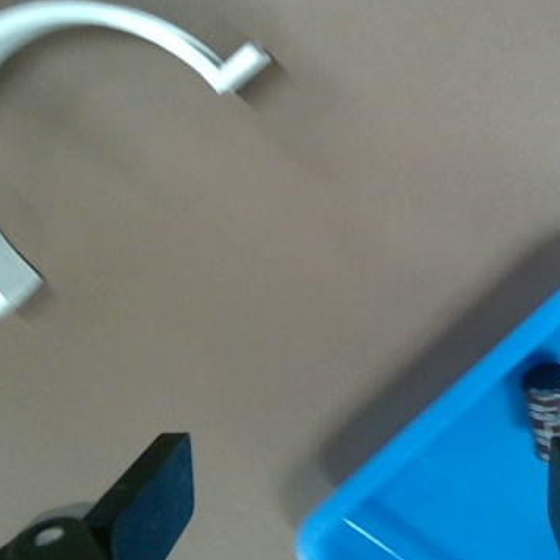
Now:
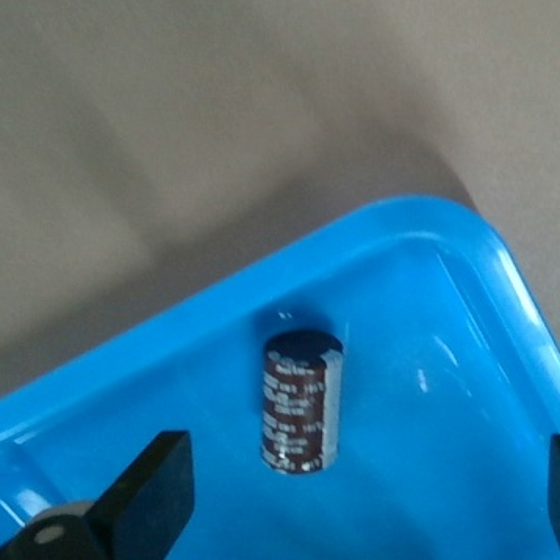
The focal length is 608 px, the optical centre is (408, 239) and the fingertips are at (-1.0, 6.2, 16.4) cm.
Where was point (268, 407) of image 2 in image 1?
[538, 425]
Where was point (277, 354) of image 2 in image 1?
[536, 389]
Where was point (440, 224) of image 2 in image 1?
out of view
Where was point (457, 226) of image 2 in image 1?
out of view
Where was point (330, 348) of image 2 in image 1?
out of view
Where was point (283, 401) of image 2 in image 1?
[551, 418]
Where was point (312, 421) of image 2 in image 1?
out of view
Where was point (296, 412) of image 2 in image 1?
out of view
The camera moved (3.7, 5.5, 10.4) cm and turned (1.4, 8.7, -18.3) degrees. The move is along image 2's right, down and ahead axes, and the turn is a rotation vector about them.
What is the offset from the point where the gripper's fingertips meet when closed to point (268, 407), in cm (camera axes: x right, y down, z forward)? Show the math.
In image 1: (538, 425)
Lens distortion: small
With the camera's turn undone = (538, 425) rotated by (-1.4, -8.7, 18.3) degrees = (380, 455)
Shift in x = 380 - 268 = 112 px
Pixels from centre = 380 - 408 = -28 px
Depth = (focal length * move right - pixels from centre * move ahead) / shift = (608 * 3.7 - (-28) * 10.4) / 112 = (2249.6 - (-291.2)) / 112 = 2540.8 / 112 = 22.7 cm
Right of the camera = (x - centre x) * depth / focal length = (268 - 408) * 22.7 / 608 = -5.2 cm
Down from the camera = (y - centre y) * depth / focal length = (407 - 239) * 22.7 / 608 = 6.3 cm
From the fingertips = (right, down, depth) - fingertips = (-5.2, 6.3, 22.7) - (-1.0, 6.2, 16.4) = (-4.2, 0.1, 6.3) cm
Would closing now pinch that exact spot? no
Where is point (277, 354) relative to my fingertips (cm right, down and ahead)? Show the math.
In image 1: (536, 389)
Lens distortion: small
With the camera's turn undone = (536, 389) rotated by (-1.4, -8.7, 18.3) degrees = (389, 420)
Shift in x = 389 - 277 = 112 px
Pixels from centre = 389 - 408 = -19 px
Depth = (focal length * move right - pixels from centre * move ahead) / shift = (608 * 3.7 - (-19) * 10.4) / 112 = (2249.6 - (-197.6)) / 112 = 2447.2 / 112 = 21.8 cm
Right of the camera = (x - centre x) * depth / focal length = (277 - 408) * 21.8 / 608 = -4.7 cm
Down from the camera = (y - centre y) * depth / focal length = (354 - 239) * 21.8 / 608 = 4.1 cm
From the fingertips = (right, down, depth) - fingertips = (-4.7, 4.1, 21.8) - (-1.0, 6.2, 16.4) = (-3.7, -2.1, 5.4) cm
Would closing now pinch that exact spot? no
